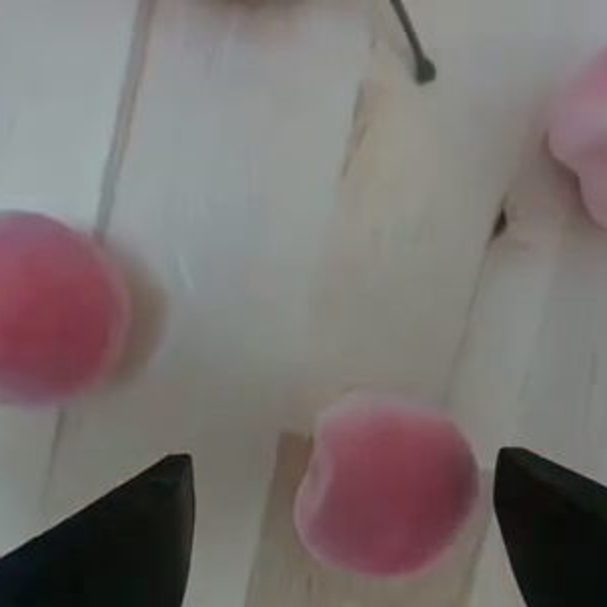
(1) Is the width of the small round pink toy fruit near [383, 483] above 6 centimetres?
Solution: Nope.
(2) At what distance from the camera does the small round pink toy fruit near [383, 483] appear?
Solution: 10.8 centimetres.
